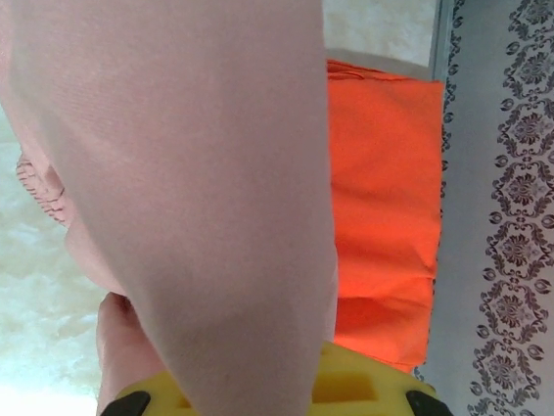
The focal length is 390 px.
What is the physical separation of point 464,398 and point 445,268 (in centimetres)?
13.8

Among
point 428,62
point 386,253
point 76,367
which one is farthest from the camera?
point 428,62

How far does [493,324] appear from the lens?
1.266ft

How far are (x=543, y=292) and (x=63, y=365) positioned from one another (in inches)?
16.27

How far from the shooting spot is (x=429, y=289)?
390mm

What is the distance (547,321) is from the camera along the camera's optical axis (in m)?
0.34

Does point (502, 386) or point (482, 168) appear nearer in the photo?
point (502, 386)

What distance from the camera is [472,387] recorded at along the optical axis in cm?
40.1

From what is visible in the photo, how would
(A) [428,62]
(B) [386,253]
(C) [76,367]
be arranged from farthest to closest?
(A) [428,62]
(B) [386,253]
(C) [76,367]

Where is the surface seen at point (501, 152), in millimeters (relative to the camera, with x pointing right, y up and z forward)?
(232, 58, 398)

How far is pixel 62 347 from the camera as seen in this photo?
0.30 m

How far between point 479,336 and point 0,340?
435 mm

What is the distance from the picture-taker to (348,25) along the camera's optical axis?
1.249 feet

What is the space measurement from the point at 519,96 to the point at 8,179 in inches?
18.35

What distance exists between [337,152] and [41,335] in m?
0.28

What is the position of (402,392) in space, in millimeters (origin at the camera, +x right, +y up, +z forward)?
(21, -31, 64)

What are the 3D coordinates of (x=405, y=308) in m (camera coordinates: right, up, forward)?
(0.124, -0.098, 0.374)

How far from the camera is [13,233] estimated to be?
287 mm

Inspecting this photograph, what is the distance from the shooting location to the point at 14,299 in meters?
0.29

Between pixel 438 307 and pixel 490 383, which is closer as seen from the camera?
pixel 490 383

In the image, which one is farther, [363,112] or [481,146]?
[481,146]

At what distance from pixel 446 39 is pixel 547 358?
355 millimetres

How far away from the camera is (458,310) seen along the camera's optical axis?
427 mm
